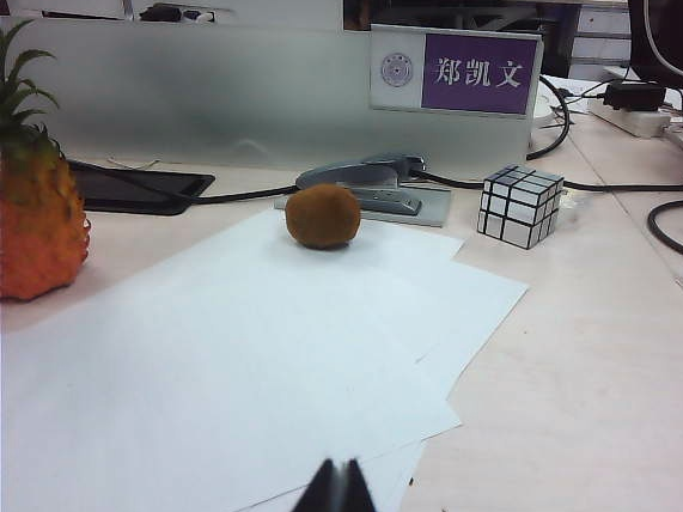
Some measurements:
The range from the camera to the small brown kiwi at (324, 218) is 482 mm.
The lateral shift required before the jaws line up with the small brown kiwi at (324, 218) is 56 mm left.
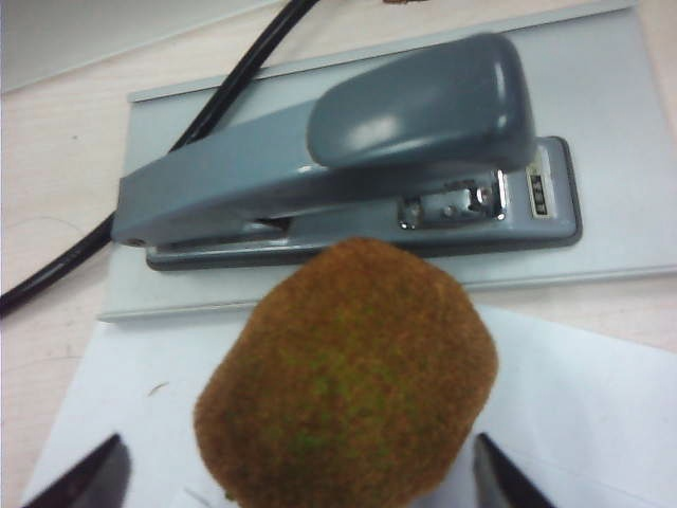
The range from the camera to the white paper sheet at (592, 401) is 125 mm.
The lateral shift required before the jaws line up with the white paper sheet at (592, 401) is 73 mm right.
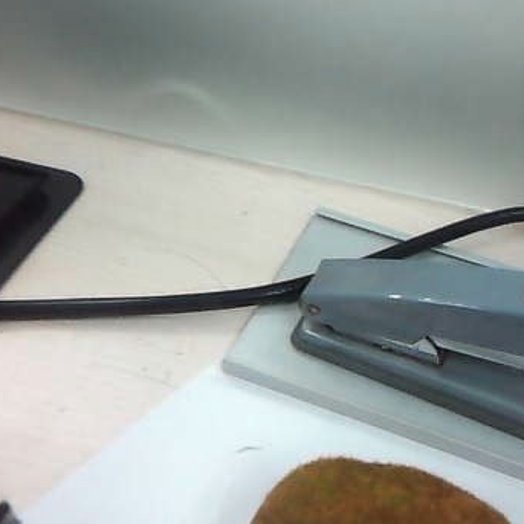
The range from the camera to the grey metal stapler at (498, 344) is 213 mm.
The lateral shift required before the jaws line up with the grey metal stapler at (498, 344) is 51 mm right.
